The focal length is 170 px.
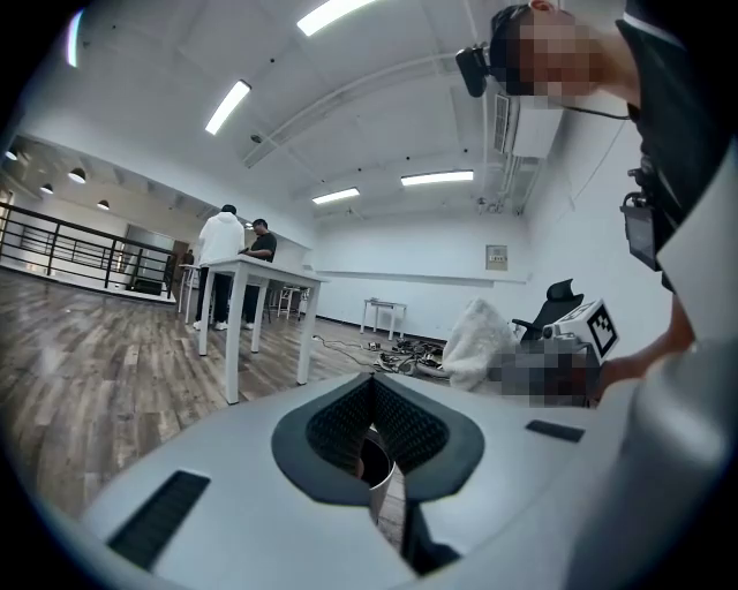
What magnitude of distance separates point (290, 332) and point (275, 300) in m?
3.087

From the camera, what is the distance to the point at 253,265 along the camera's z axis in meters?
0.767

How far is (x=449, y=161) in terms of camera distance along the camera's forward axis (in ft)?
8.642

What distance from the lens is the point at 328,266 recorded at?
17.263 ft

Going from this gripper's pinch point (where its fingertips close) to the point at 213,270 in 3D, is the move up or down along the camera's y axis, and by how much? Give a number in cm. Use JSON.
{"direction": "up", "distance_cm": 21.9}

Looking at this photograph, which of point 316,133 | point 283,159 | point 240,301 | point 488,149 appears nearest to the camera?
point 240,301

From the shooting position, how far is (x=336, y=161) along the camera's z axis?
3172mm

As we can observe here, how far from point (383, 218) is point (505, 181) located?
3029 mm

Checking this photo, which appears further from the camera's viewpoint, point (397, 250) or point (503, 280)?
point (397, 250)

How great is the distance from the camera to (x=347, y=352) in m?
2.151

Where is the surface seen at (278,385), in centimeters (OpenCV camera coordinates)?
(-62.6, 63.9, 102.6)

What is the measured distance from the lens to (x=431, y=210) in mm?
3975

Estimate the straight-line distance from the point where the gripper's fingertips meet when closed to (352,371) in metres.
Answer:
1.581

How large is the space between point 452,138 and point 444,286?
2.934 m

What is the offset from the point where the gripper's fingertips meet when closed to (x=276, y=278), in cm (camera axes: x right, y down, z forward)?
(-53.0, -13.0, 78.7)

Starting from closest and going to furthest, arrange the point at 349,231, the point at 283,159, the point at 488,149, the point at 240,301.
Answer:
1. the point at 240,301
2. the point at 488,149
3. the point at 283,159
4. the point at 349,231

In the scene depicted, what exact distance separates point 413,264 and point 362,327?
191.9 centimetres

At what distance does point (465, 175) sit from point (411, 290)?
8.764ft

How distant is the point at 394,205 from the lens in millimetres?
4149

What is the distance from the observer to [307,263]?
18.310 feet

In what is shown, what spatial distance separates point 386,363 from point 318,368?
674mm

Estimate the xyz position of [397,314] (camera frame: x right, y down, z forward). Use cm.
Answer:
(66.0, 54.3, 423.7)

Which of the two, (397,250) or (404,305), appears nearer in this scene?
(404,305)

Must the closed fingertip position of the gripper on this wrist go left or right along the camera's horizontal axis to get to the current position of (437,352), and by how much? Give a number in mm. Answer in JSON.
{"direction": "right", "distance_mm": 1008}

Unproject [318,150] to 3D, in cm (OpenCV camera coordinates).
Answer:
(-103.9, -286.5, 287.1)

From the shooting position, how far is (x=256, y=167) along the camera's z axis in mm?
3282

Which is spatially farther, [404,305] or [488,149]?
[404,305]
